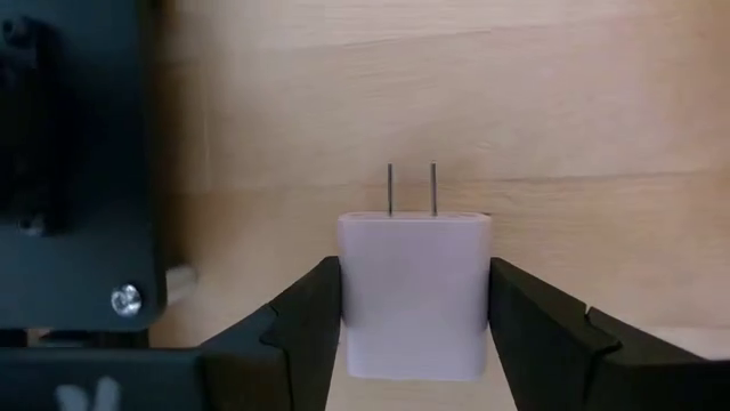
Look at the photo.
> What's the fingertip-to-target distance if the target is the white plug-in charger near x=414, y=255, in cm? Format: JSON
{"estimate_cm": 1.3}
